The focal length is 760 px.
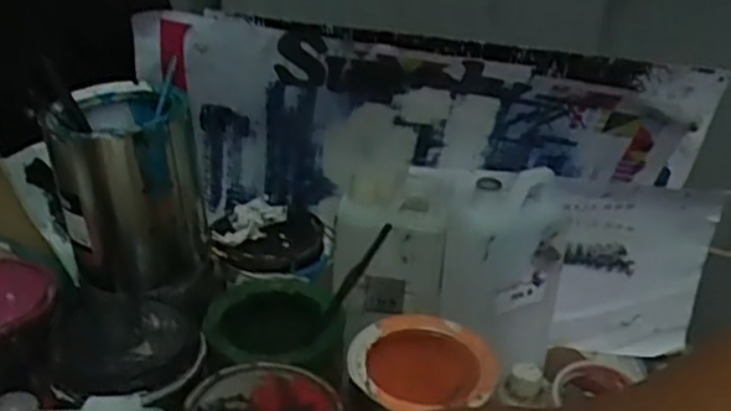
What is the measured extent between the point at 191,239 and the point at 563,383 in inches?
14.73

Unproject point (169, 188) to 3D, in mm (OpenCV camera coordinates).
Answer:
(-151, -13, 586)

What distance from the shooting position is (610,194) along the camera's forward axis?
2.315 feet

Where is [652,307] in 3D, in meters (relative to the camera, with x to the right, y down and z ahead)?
(0.289, 0.103, 0.765)

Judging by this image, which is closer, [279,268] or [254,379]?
[254,379]

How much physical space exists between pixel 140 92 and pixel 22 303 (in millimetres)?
191

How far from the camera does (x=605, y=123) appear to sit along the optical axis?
0.64m

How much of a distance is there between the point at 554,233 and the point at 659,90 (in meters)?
0.15

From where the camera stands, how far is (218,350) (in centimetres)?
57.3

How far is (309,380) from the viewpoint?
21.05 inches

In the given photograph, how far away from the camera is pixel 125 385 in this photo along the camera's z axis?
1.707ft

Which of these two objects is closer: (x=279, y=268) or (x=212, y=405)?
(x=212, y=405)

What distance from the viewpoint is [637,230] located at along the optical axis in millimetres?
726

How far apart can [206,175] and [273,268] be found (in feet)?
0.42

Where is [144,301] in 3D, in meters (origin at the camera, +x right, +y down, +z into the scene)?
(-0.172, 0.075, 0.593)

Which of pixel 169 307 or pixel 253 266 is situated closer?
pixel 169 307

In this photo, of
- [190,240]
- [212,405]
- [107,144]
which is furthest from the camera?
[190,240]

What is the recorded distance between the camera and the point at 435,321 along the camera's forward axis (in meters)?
0.60

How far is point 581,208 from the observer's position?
723mm

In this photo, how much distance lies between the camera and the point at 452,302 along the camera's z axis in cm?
66.1

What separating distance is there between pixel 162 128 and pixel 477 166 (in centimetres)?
28.7

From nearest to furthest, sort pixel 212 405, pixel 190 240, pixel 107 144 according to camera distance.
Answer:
pixel 212 405
pixel 107 144
pixel 190 240

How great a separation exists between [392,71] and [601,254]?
29.2 cm
